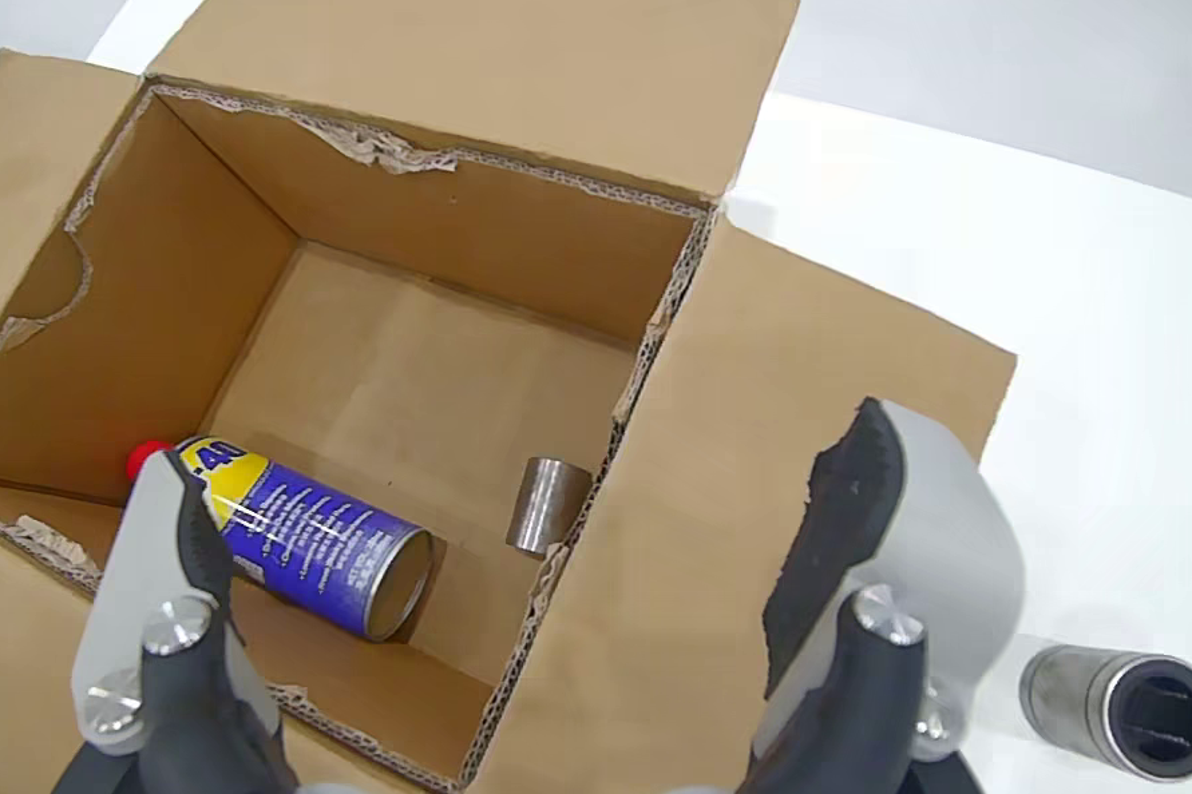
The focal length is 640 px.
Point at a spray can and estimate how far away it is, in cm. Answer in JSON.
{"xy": [317, 546], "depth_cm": 33.3}
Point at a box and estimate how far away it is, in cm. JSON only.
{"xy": [400, 227], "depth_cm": 37.0}
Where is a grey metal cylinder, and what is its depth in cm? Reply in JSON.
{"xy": [1137, 713], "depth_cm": 24.8}
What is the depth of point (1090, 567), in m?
0.32
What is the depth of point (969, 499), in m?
0.08
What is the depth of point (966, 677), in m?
0.08
